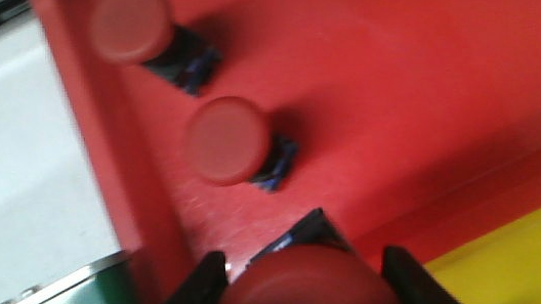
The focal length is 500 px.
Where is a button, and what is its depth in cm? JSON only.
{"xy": [132, 27], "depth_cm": 22.5}
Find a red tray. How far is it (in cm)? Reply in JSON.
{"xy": [444, 60], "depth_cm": 28.0}
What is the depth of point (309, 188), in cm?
28.0
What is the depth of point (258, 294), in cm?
9.0
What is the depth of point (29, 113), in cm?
31.2
